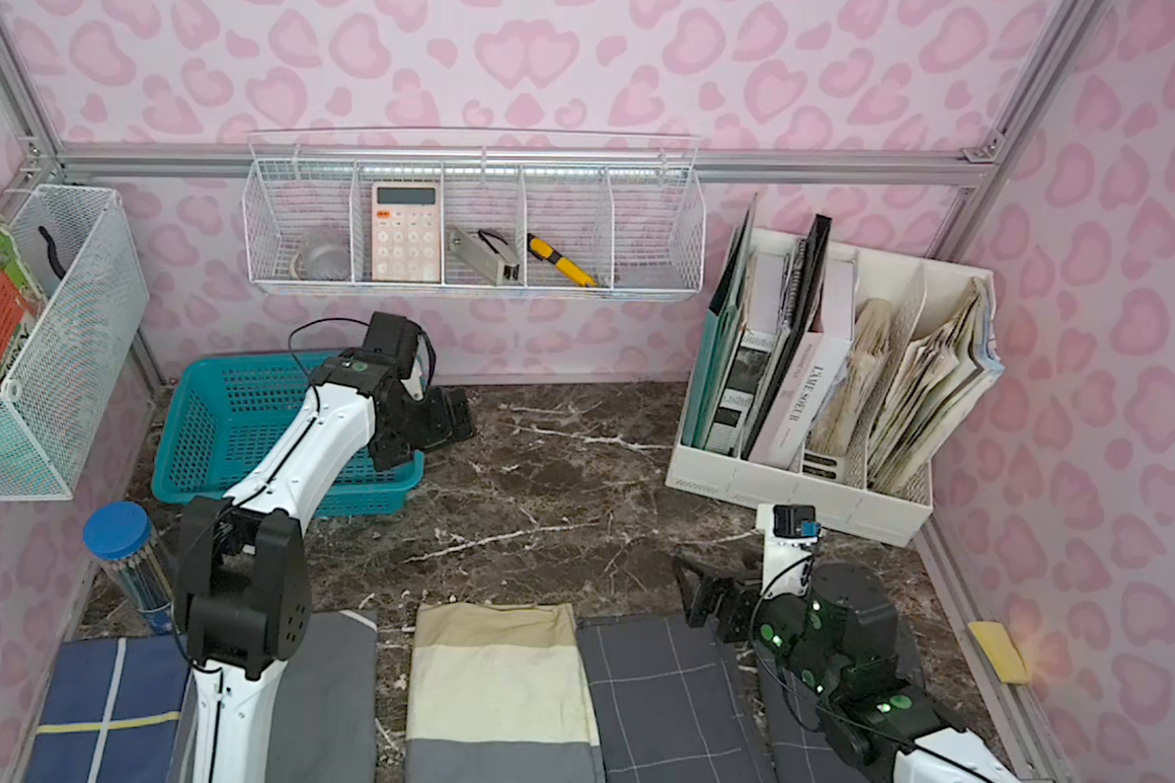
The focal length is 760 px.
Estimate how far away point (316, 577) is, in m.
1.012
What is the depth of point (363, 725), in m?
0.870
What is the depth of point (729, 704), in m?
0.872
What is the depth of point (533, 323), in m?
1.192
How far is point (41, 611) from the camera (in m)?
0.980
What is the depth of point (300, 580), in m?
0.603
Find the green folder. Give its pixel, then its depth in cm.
(720, 333), 89.4 cm
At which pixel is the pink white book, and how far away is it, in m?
(789, 423), 1.010 m
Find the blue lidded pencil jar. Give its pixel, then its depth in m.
(119, 536), 0.808 m
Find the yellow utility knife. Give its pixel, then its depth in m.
(575, 275), 0.990 m
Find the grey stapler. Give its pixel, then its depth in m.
(492, 261), 0.913 m
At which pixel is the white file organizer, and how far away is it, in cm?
(831, 380), 94.8 cm
